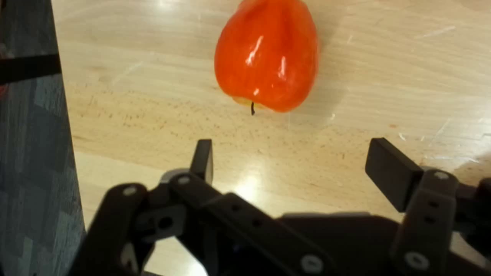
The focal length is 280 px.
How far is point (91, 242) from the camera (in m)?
0.080
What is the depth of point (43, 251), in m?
1.904
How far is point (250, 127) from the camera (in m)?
0.280
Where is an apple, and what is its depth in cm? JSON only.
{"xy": [267, 56], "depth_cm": 18.1}
